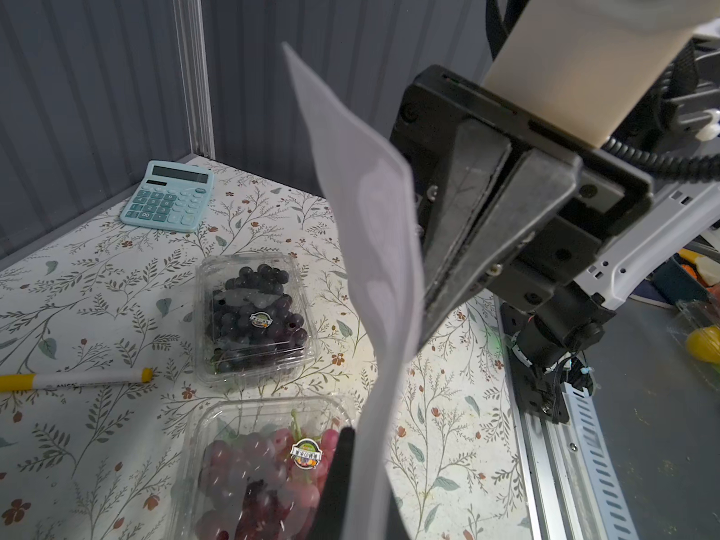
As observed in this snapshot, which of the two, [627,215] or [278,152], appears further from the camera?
[278,152]

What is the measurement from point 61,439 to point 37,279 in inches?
9.01

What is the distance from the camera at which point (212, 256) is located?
0.411 meters

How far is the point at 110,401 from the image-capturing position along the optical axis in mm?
317

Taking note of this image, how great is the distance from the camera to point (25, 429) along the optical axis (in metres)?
0.284

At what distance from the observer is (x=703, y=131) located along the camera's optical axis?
0.190m

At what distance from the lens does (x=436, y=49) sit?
54.9 centimetres

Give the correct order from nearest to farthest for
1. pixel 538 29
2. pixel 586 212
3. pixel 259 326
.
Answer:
pixel 538 29, pixel 586 212, pixel 259 326

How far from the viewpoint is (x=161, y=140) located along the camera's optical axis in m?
0.645

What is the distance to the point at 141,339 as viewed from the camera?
0.372m

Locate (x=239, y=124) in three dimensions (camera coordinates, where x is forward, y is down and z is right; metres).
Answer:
(0.717, -0.325, -0.290)

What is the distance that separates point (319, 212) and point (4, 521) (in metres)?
0.559

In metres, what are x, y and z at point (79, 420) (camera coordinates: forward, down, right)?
(0.299, 0.142, -0.282)

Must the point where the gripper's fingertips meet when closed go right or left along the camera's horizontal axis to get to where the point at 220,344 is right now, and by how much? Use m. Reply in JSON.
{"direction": "left", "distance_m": 0.149}

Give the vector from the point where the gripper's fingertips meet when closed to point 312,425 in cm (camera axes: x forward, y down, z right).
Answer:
(21.3, 9.9, -4.7)

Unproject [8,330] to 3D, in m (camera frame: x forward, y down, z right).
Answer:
(0.341, 0.066, -0.405)

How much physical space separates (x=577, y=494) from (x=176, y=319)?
54.1cm

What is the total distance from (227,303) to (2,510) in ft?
0.761

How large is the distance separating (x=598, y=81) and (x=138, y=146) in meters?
0.736

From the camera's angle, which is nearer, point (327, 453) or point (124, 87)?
point (327, 453)

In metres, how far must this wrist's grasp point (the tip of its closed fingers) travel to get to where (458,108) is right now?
0.117

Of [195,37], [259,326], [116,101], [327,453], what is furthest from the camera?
[195,37]

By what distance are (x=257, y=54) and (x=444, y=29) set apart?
0.371 m

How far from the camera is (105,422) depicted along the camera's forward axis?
303 mm

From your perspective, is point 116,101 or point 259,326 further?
point 116,101

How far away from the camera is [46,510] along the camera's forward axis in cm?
25.0

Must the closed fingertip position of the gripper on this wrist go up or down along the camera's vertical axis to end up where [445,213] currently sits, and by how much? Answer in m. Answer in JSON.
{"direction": "up", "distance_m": 0.068}
